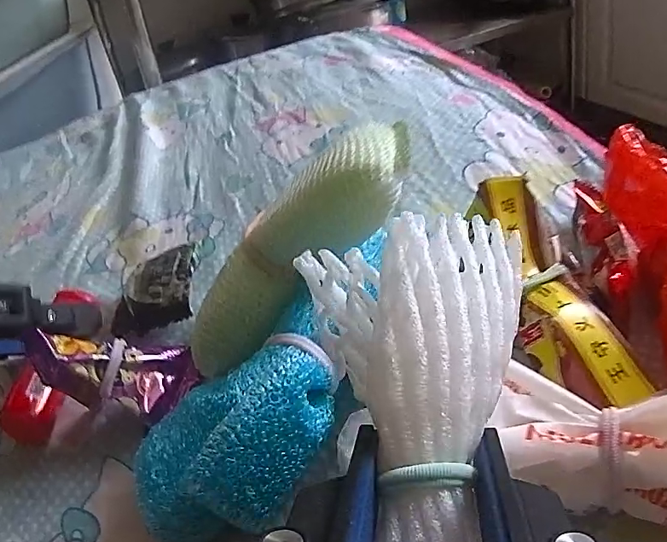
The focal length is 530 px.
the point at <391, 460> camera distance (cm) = 10.6
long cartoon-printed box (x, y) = not in frame
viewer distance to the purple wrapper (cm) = 21.5
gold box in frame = no
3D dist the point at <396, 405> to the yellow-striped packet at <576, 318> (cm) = 11.0
